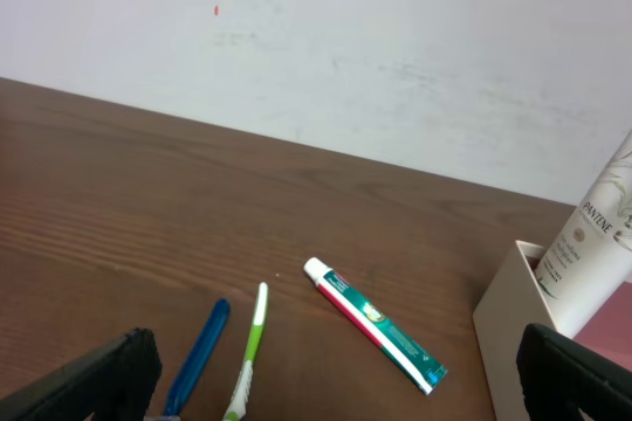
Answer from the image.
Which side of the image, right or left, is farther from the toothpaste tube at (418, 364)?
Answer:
Left.
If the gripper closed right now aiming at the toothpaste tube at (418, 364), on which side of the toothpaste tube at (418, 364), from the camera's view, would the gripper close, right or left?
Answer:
Left.
